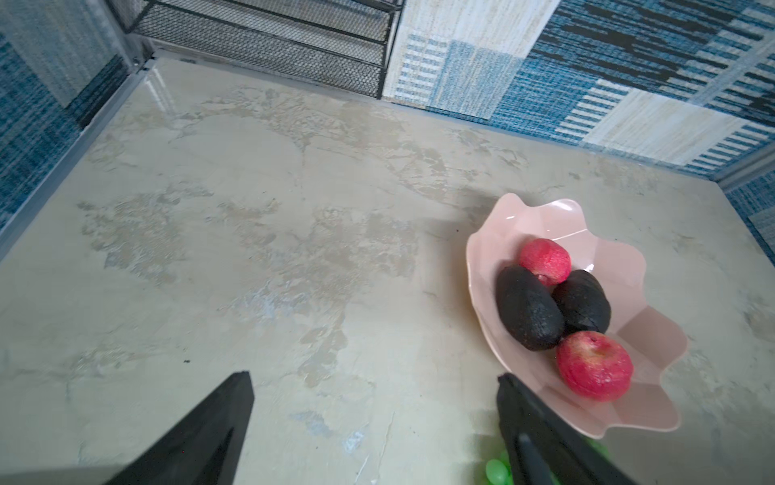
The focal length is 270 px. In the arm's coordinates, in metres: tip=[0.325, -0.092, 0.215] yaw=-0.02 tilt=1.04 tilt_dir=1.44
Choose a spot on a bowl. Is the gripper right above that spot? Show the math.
Bowl: pixel (482, 252)
Going straight down, the gripper lands at: (329, 410)
Error right in the image: about 0.168 m
Error up in the image: about 0.150 m
Image right, in the arm's axes = (cos(yaw), sin(yaw)) = (cos(-0.02), sin(-0.02)) = (1.000, -0.020)
Image up, in the arm's axes = (-sin(yaw), cos(yaw)) = (0.020, 1.000)
Move = error right * image right + error up * image up = 0.168 * (1.000, -0.020) + 0.150 * (0.020, 1.000) = (0.171, 0.147) m
New position = tip + move = (0.325, -0.092) + (0.171, 0.147) = (0.496, 0.055) m
Distance to move = sqrt(0.171^2 + 0.147^2) = 0.225 m
Lined up (within 0.02 m)? 0.225 >= 0.02, so no
